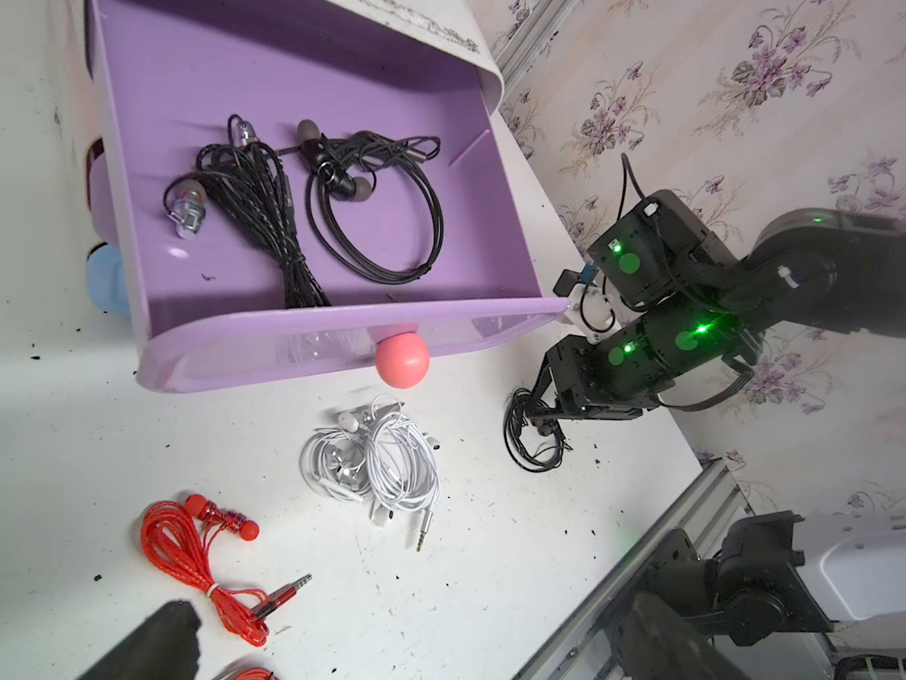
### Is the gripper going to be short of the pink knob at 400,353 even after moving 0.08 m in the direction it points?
yes

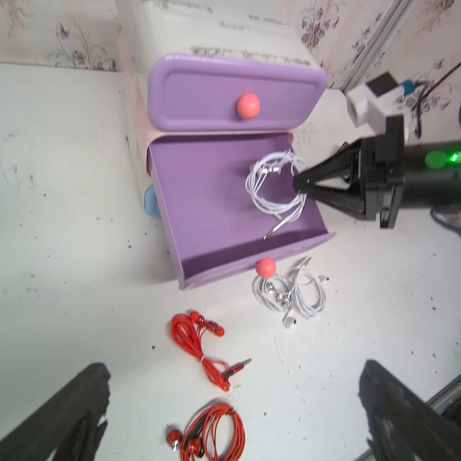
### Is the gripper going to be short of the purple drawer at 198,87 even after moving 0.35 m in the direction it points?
no

